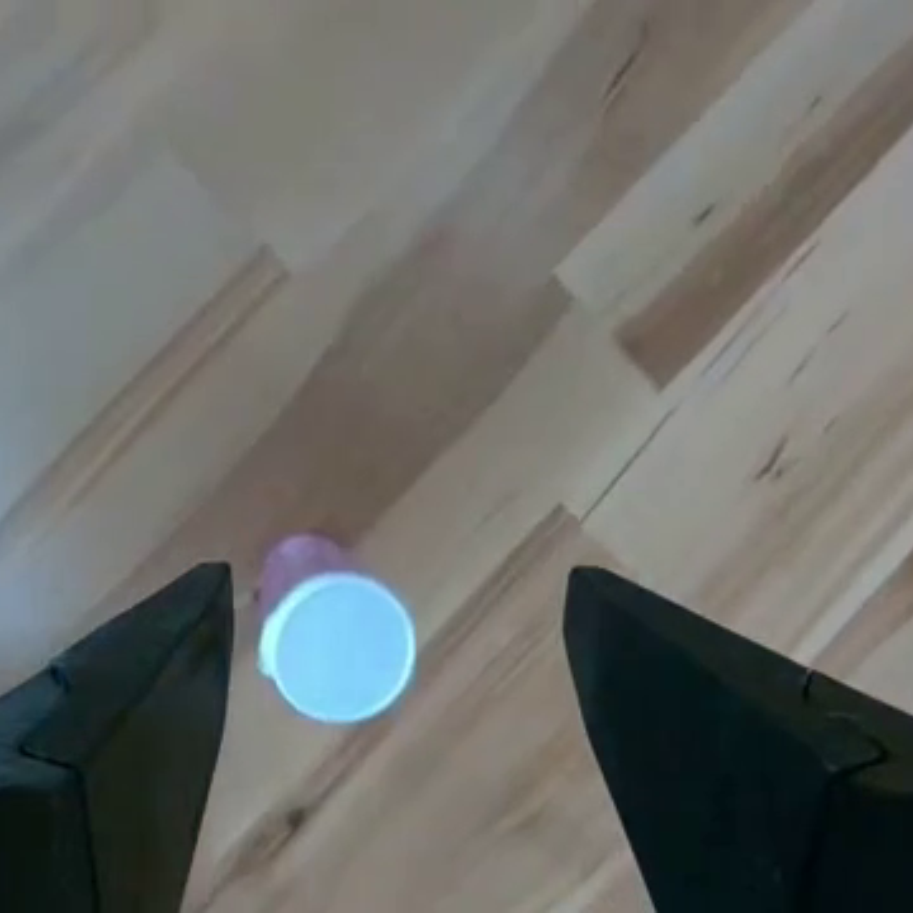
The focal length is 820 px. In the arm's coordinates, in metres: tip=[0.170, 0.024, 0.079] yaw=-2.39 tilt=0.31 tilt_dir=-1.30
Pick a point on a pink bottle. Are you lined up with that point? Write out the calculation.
Pink bottle: at (336, 642)
Spot straight below the gripper: (320, 508)
Error right in the image ≈ -0.004 m
Error up in the image ≈ -0.020 m
Image right, in the arm's axes = (cos(yaw), sin(yaw)) = (cos(-2.39), sin(-2.39)) = (-0.731, -0.683)
Image up, in the arm's axes = (-sin(yaw), cos(yaw)) = (0.683, -0.731)
Move = error right · image right + error up · image up = -0.004 · (-0.731, -0.683) + (-0.020) · (0.683, -0.731) = (-0.011, 0.017) m
New position = tip + move = (0.170, 0.024) + (-0.011, 0.017) = (0.159, 0.041) m
Length of the move = √((-0.011)² + 0.017²) = 0.02025 m
Lined up (within 0.02 m)? 0.02025 ≥ 0.02, so no
